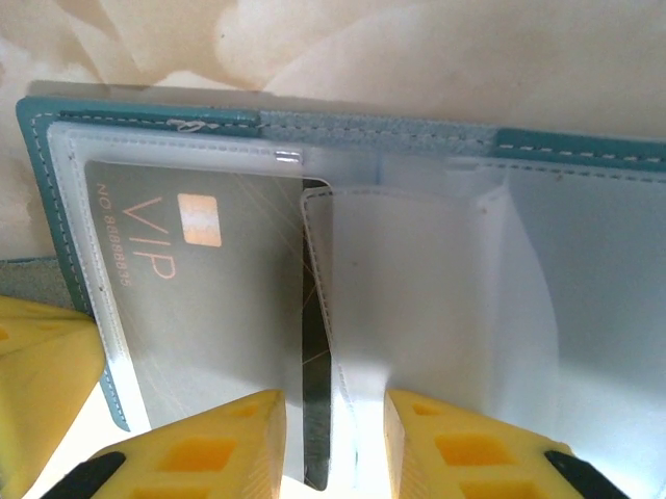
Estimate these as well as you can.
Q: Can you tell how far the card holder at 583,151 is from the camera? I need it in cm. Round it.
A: Approximately 7 cm.
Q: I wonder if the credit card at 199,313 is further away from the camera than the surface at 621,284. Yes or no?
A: Yes.
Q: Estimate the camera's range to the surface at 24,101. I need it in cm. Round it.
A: Approximately 9 cm.
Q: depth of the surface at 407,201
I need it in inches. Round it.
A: Approximately 3 in.
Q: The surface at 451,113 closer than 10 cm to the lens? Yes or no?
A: Yes.
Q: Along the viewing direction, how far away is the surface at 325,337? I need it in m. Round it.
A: Approximately 0.09 m.
